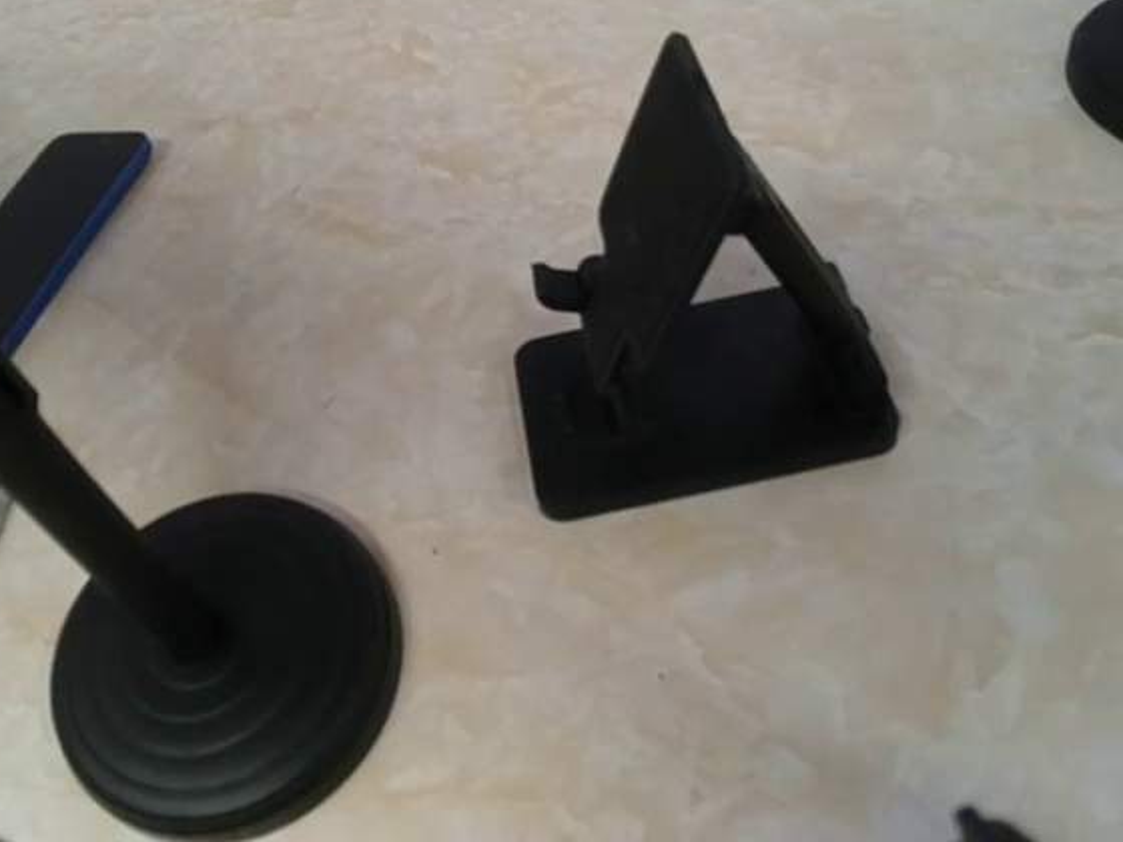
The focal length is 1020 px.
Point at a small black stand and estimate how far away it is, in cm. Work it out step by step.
Location: (674, 399)
Endpoints: (642, 103), (723, 485)
Apparent size = sqrt((723 - 642)^2 + (485 - 103)^2) = 390 px
Real size: about 11.6 cm
Depth = focal length * real size / apparent size = 1020 * 11.6 / 390 = 30.3 cm
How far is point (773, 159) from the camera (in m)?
0.395
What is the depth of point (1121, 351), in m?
0.303
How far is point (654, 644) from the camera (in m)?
0.280
